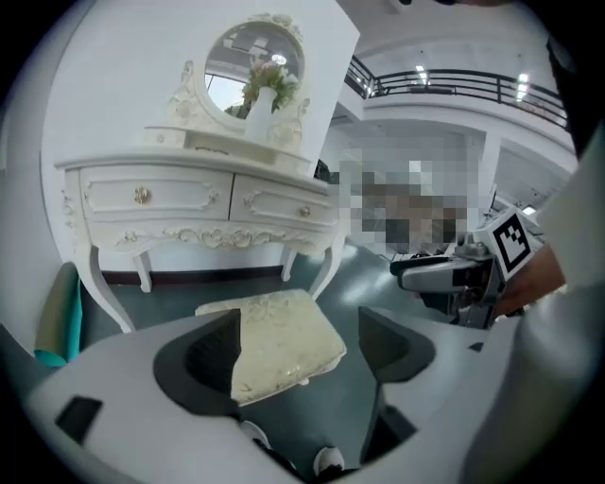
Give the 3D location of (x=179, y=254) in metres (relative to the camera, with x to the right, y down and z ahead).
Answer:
(-0.682, 0.071, 0.651)

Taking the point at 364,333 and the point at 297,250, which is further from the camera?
the point at 297,250

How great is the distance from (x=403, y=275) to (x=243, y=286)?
0.941m

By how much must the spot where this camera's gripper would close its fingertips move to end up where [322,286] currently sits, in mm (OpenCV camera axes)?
(97, 170, 578)

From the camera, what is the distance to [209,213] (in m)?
0.292

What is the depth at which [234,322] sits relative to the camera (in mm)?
71

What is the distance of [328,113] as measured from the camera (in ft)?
2.139

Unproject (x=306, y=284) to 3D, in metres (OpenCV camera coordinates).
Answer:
(0.039, 0.333, 1.101)

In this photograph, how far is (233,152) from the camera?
0.506 metres

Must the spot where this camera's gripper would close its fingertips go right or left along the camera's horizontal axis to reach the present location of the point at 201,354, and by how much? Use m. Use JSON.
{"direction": "left", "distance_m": 0.052}

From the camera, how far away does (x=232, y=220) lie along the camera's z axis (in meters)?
0.329

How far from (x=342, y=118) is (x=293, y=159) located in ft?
9.280

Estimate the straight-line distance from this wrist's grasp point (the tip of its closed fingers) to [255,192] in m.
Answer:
0.298

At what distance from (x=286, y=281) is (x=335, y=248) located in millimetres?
607

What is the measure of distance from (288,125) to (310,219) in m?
0.537

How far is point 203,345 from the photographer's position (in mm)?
47

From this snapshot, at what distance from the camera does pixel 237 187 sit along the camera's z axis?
0.298m

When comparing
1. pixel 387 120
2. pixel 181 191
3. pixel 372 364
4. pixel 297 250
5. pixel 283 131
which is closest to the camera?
pixel 372 364

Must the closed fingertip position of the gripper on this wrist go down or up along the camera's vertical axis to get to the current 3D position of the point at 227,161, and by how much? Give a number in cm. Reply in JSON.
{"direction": "up", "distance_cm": 22.0}

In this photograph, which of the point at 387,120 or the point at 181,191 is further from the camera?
the point at 387,120

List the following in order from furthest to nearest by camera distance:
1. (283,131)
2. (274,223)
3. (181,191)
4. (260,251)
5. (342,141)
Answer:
(342,141)
(260,251)
(283,131)
(274,223)
(181,191)

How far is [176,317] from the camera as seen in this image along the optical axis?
1.817 feet

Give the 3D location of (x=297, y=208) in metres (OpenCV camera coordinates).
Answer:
(-0.013, -0.095, 0.396)

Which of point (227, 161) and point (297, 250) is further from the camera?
point (297, 250)

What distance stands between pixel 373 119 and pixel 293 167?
2.513 metres

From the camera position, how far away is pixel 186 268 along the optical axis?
0.712 meters

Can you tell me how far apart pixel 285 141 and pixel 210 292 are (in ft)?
3.127
